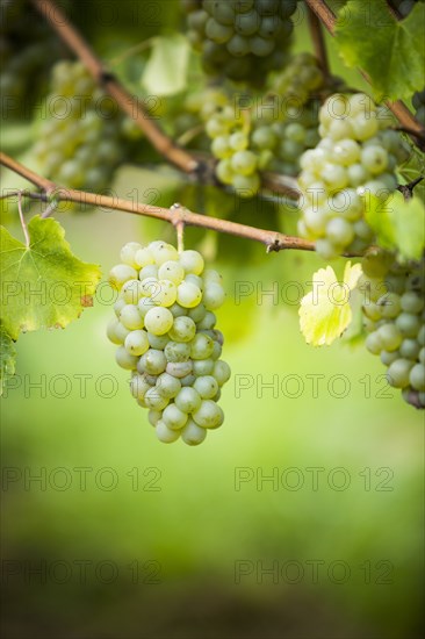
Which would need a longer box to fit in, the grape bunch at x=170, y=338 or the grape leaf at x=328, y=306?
grape bunch

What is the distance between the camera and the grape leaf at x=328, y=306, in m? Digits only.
0.83

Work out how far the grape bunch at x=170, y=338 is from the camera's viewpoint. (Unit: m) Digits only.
0.81

